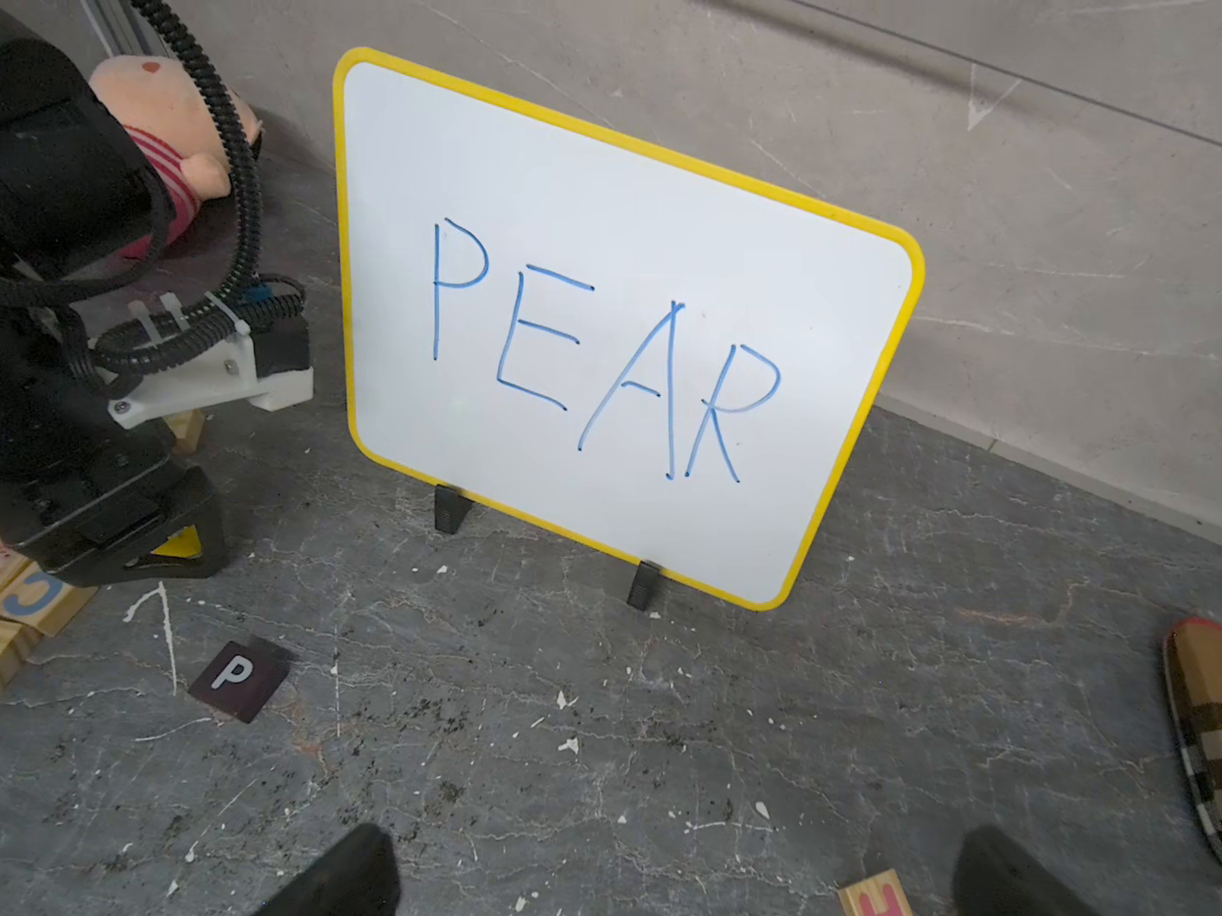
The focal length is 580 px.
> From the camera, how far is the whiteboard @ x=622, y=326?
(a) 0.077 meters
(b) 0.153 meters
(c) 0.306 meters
c
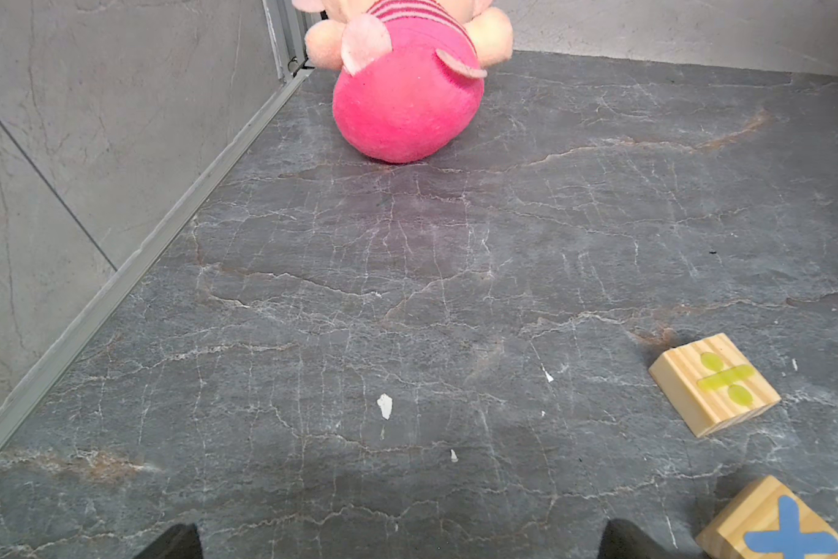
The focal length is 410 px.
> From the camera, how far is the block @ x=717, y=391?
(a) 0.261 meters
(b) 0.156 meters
b
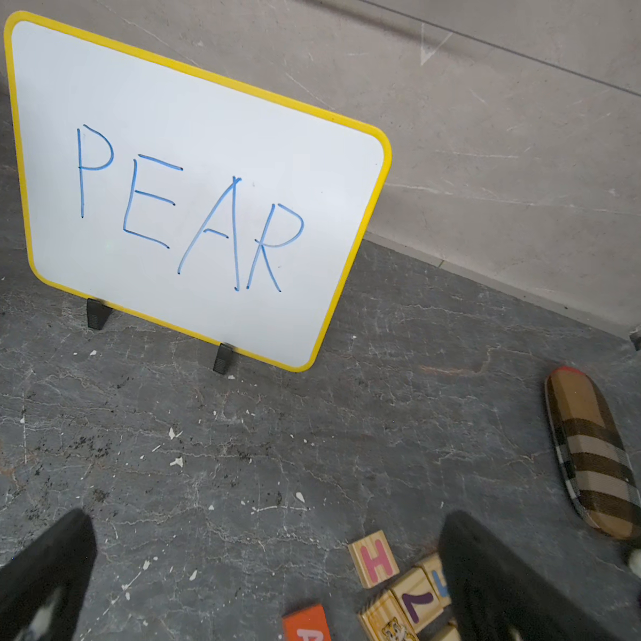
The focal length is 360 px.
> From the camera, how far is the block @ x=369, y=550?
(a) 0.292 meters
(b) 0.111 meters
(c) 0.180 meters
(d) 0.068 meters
a
